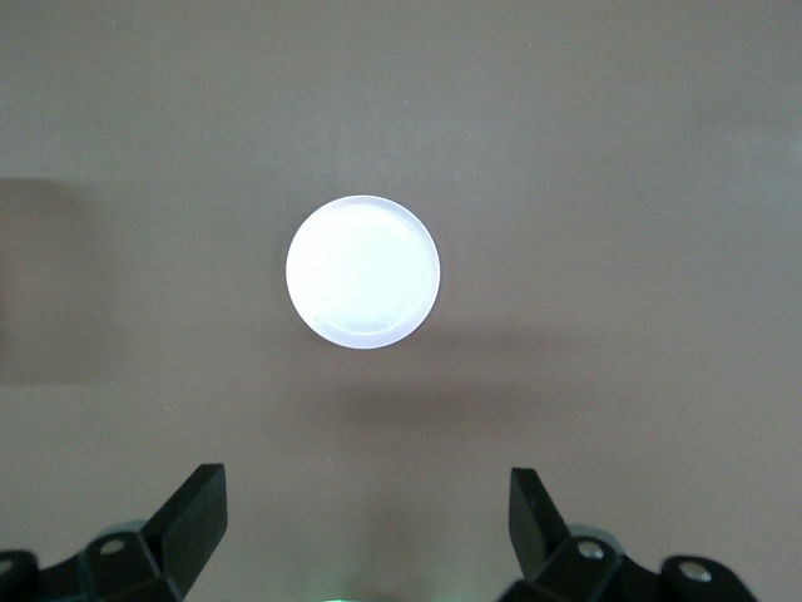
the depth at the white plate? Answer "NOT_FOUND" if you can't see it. 0.595 meters.
